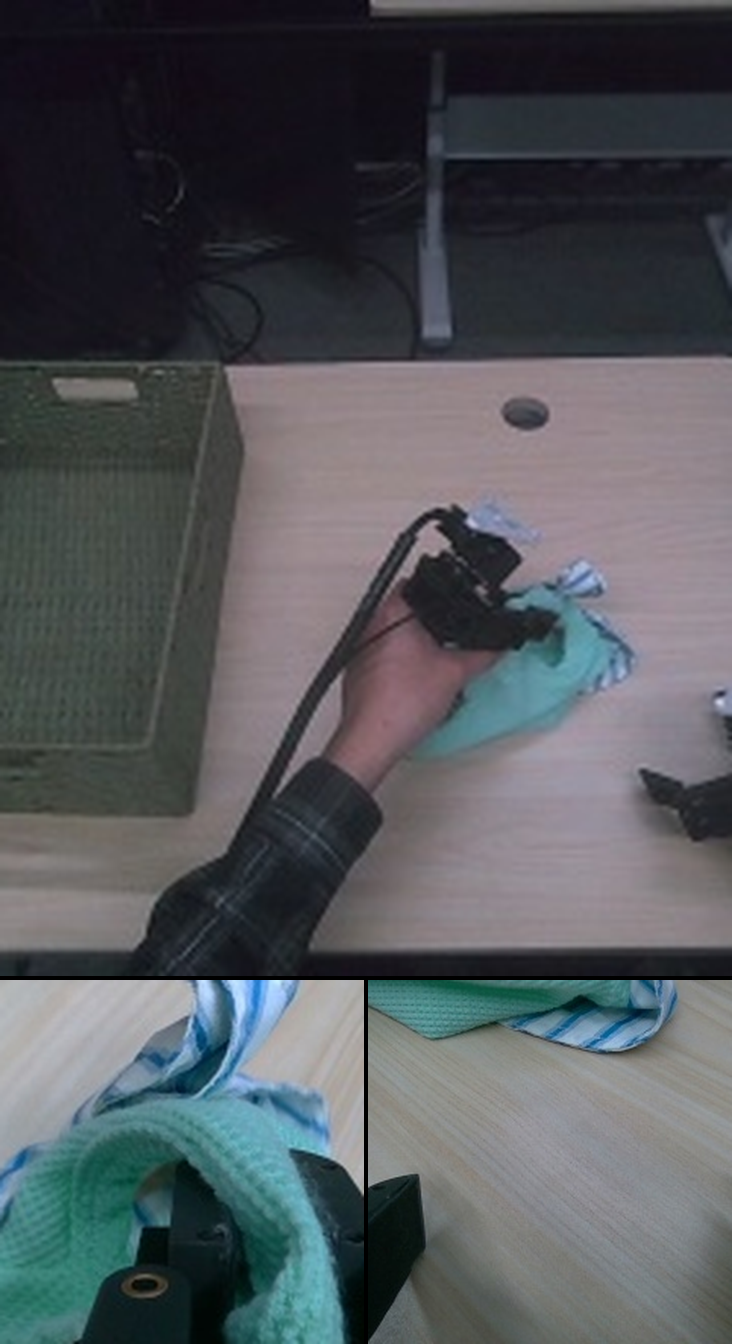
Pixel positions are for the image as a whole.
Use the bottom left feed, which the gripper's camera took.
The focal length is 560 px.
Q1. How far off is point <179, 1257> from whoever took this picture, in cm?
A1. 8.2cm

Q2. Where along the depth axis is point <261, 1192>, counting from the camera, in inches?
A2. 3.4in

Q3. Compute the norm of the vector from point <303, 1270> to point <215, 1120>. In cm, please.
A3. 3.3cm

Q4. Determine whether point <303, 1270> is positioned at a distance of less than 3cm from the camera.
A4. no

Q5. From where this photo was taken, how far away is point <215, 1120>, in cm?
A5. 9.8cm

